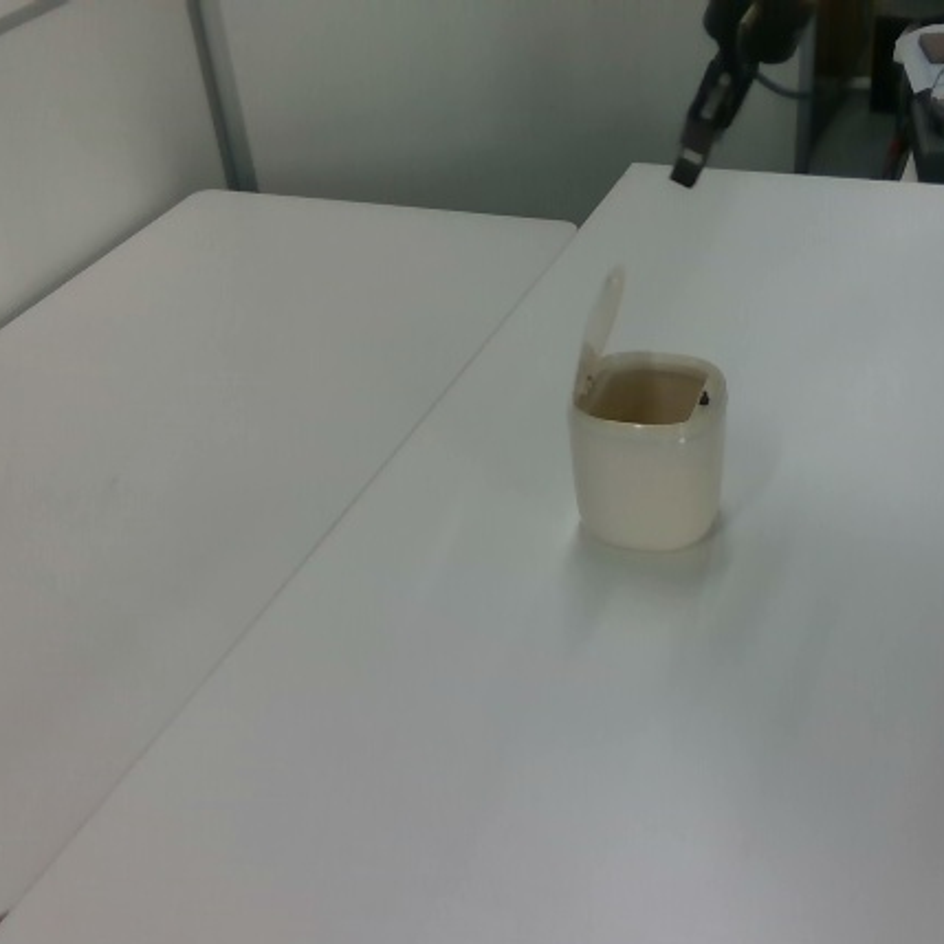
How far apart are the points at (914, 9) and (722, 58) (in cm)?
18.2
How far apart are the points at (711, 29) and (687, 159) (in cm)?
11.4
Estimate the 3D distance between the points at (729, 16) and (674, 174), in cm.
15.2
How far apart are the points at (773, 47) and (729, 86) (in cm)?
4.2
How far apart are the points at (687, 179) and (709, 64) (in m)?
0.100
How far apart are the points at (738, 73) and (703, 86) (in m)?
0.042
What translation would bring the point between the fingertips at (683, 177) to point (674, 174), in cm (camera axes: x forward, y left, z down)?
-0.6, 0.8, 0.0
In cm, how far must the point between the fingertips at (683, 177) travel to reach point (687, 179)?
1.5
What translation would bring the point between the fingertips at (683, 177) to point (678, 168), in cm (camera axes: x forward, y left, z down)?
-1.9, 0.5, -0.2
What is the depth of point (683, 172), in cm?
108.8
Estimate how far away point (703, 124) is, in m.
1.008
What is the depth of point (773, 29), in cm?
96.9
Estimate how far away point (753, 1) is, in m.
0.960
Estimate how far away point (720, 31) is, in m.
0.984
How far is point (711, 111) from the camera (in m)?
1.000
